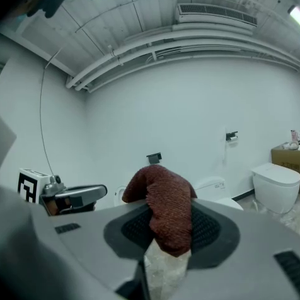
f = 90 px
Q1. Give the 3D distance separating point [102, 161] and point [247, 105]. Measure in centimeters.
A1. roughly 259 centimeters

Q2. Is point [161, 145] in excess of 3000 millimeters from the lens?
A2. no

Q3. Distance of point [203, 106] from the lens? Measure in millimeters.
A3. roughly 1143 millimeters

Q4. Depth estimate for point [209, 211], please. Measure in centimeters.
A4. roughly 6 centimeters

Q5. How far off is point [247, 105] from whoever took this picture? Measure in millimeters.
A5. roughly 926 millimeters

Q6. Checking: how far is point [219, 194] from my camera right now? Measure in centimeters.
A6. roughly 81 centimeters

